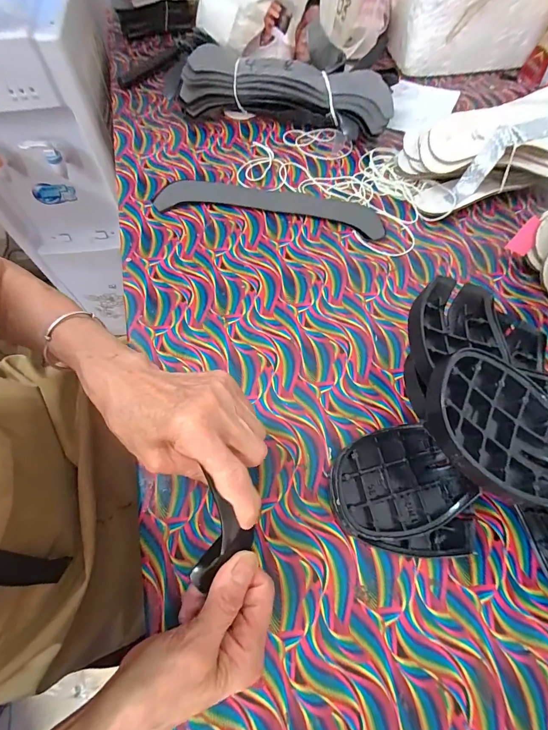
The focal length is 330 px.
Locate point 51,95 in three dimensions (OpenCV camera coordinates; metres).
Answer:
(-0.343, -0.410, 0.512)

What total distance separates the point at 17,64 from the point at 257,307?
51.1 centimetres

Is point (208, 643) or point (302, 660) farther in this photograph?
point (302, 660)

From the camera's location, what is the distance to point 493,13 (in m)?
0.577

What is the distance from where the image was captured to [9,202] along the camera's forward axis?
26.38 inches

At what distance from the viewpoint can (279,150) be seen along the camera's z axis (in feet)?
1.694

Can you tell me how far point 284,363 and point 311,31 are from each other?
18.88 inches

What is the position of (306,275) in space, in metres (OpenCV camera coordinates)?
(0.038, -0.106, 0.410)

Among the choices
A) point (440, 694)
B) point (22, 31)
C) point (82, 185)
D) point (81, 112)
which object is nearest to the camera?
point (440, 694)

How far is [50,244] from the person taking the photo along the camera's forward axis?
0.773 meters

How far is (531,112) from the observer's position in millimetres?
453

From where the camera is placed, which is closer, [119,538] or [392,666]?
[392,666]

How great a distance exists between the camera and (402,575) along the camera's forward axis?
27.4cm

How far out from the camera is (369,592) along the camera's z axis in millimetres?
267

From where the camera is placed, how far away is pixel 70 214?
73.6 cm

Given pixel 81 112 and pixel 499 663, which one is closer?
pixel 499 663

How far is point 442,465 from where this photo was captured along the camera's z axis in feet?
0.971

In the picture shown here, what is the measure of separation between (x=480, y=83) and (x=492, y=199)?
317 millimetres

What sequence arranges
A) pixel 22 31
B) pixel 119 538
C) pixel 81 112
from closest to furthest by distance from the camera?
pixel 119 538, pixel 22 31, pixel 81 112

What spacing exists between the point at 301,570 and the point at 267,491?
69mm

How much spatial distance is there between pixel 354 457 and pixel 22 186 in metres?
0.806

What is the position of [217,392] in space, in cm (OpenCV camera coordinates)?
(-3.9, 2.0, 22.0)

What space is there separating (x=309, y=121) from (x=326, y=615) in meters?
0.643
